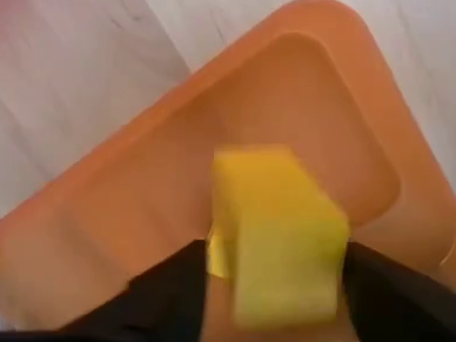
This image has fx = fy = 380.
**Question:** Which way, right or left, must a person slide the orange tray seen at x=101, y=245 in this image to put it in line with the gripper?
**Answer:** right

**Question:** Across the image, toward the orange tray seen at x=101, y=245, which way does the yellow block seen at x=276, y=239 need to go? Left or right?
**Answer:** left

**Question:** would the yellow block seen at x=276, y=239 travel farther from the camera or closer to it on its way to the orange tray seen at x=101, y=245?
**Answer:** farther

